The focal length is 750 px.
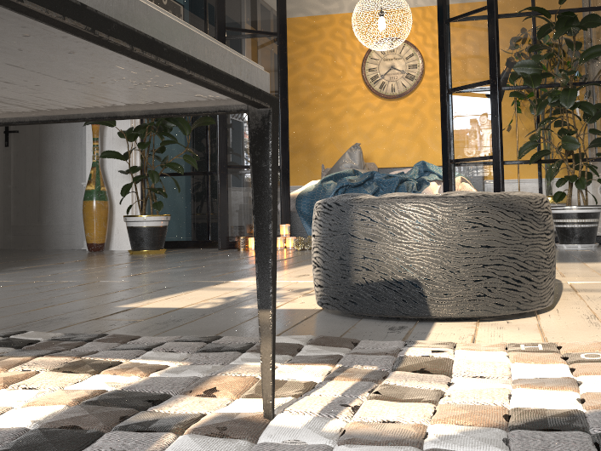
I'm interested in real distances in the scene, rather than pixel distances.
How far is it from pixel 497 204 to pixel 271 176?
111cm

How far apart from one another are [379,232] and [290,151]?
701cm

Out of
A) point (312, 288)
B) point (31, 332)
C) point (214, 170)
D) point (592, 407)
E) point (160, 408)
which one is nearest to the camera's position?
point (592, 407)

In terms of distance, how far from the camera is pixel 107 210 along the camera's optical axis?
6.26 m

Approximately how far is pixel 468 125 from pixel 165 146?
2.59 metres

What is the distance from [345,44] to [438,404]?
800cm

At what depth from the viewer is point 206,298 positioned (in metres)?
2.73

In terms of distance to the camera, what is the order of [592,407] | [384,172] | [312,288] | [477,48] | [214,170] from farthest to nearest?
[384,172] > [214,170] > [477,48] > [312,288] > [592,407]

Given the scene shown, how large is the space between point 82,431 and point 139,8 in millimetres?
605

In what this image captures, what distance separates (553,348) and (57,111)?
1.04 meters

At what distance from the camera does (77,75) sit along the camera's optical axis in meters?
0.81

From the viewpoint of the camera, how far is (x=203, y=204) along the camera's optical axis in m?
6.42

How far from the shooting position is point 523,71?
505 cm

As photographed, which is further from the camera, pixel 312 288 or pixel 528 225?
pixel 312 288

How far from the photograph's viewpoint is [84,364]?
1454 mm

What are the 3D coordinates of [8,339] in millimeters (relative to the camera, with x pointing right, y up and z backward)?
(-662, -258, -1755)

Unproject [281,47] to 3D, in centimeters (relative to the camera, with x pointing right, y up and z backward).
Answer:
(-16, 148, -616)

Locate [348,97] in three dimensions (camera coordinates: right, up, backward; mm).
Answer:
(566, 1508, -8767)

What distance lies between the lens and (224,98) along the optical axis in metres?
0.99

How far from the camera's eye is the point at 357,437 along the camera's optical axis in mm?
965

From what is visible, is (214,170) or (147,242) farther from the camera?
(214,170)

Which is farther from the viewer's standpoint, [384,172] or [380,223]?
[384,172]

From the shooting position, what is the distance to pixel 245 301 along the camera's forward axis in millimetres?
2585
